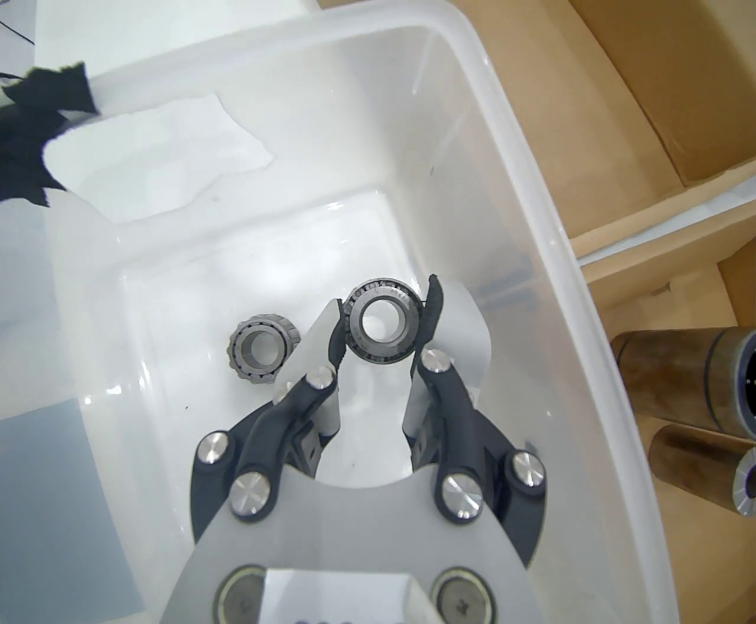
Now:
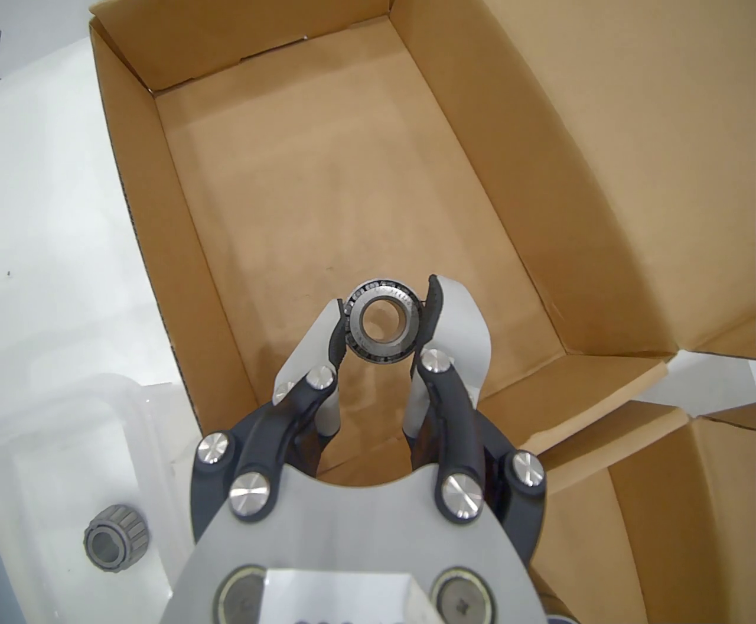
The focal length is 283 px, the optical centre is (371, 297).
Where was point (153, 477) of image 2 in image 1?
[479, 91]
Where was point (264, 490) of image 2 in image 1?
on the gripper
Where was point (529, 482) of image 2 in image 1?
on the gripper
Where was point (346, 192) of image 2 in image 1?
[485, 29]
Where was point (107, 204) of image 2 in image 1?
[241, 27]
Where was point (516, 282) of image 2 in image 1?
[639, 119]
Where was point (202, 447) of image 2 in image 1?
on the gripper
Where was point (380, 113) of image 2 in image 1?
out of view
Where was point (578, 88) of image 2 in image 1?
out of view
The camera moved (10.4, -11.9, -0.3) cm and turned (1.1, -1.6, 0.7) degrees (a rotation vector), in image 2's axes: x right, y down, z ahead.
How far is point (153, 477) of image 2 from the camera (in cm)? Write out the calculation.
Same point in image 1: (479, 91)
Lens distortion: too large to triangulate
Depth by eye ≈ 8.5 cm
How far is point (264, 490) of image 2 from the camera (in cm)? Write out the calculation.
Same point in image 1: it moves with the camera, so can't triangulate
Depth by eye ≈ 5.6 cm
